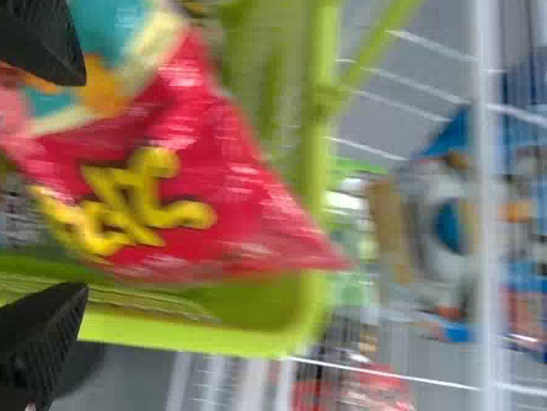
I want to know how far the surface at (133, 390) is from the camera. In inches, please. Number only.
42.3

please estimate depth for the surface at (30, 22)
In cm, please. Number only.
12.9

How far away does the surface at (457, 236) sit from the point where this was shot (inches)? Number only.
17.7

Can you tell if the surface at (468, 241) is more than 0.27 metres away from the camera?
yep

